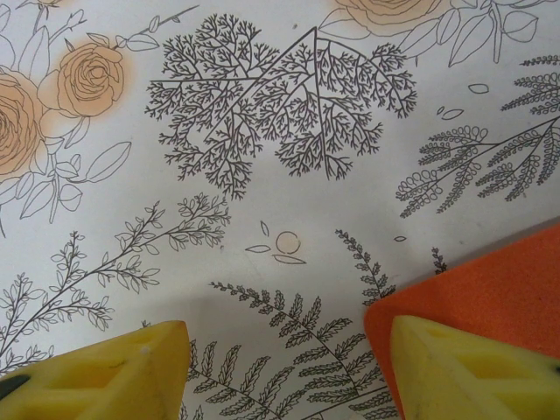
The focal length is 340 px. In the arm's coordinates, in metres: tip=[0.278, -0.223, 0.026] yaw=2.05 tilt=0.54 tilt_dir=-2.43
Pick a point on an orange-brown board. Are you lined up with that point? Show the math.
Orange-brown board: at (500, 297)
Spot straight below the gripper: (294, 324)
Gap right in the image ≈ 0.058 m
Gap up in the image ≈ 0.009 m
Image right, in the arm's axes = (cos(yaw), sin(yaw)) = (cos(2.05), sin(2.05)) = (-0.461, 0.887)
Image up, in the arm's axes = (-sin(yaw), cos(yaw)) = (-0.887, -0.461)
Move = gap right × image right + gap up × image up = 0.058 × (-0.461, 0.887) + 0.009 × (-0.887, -0.461) = (-0.035, 0.047) m
Target = tip + move = (0.278, -0.223) + (-0.035, 0.047) = (0.243, -0.176) m
Length of the move = √((-0.035)² + 0.047²) = 0.059 m
Lined up (within 0.02 m)? 0.059 ≥ 0.02, so no
